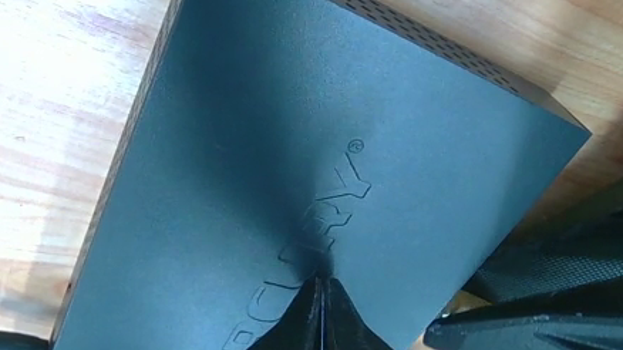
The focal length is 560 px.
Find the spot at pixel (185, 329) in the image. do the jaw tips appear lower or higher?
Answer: higher
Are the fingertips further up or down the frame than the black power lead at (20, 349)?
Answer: up
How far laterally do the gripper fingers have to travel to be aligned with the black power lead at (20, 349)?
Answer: left 8.6 cm
